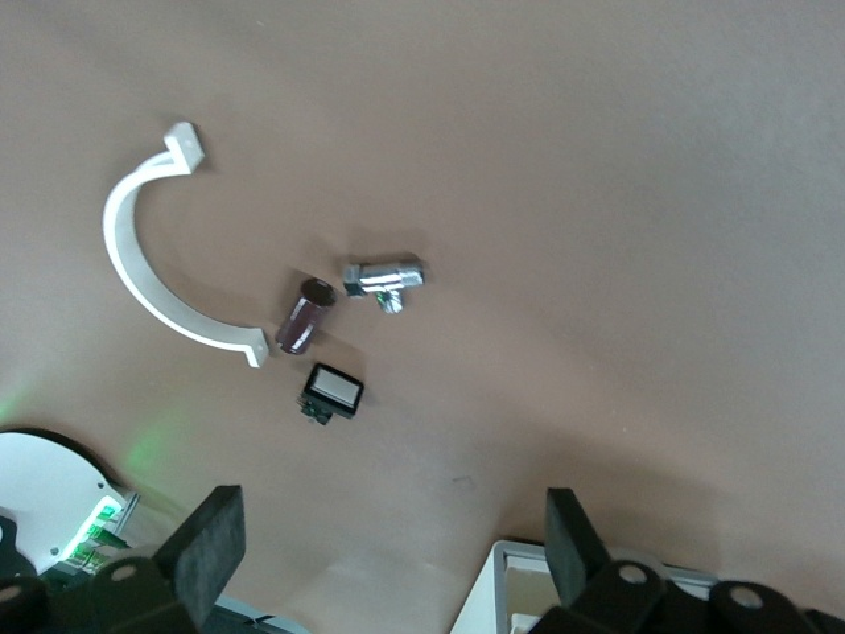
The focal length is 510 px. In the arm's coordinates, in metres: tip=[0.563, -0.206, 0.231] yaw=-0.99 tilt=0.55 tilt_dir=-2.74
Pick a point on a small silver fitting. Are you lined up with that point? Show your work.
Small silver fitting: at (383, 280)
Where the gripper would land: (445, 211)
Offset right in the image: about -0.044 m
Offset up in the image: about -0.047 m
Image right, in the arm's axes = (cos(yaw), sin(yaw)) = (cos(-0.99), sin(-0.99)) = (0.549, -0.836)
Image up, in the arm's axes = (-sin(yaw), cos(yaw)) = (0.836, 0.549)
Move = offset right * image right + offset up * image up = -0.044 * (0.549, -0.836) + (-0.047) * (0.836, 0.549) = (-0.063, 0.011) m
New position = tip + move = (0.563, -0.206) + (-0.063, 0.011) = (0.500, -0.195) m
Distance to move = sqrt((-0.063)^2 + 0.011^2) = 0.064 m
Lined up (within 0.02 m)? 0.064 >= 0.02, so no
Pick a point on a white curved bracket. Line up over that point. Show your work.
White curved bracket: at (182, 155)
Where the gripper would land: (445, 211)
Offset right in the image: about -0.168 m
Offset up in the image: about 0.045 m
Image right, in the arm's axes = (cos(yaw), sin(yaw)) = (cos(-0.99), sin(-0.99)) = (0.549, -0.836)
Image up, in the arm's axes = (-sin(yaw), cos(yaw)) = (0.836, 0.549)
Move = offset right * image right + offset up * image up = -0.168 * (0.549, -0.836) + 0.045 * (0.836, 0.549) = (-0.055, 0.165) m
New position = tip + move = (0.563, -0.206) + (-0.055, 0.165) = (0.508, -0.041) m
Distance to move = sqrt((-0.055)^2 + 0.165^2) = 0.174 m
Lined up already (within 0.02 m)? 0.174 >= 0.02, so no
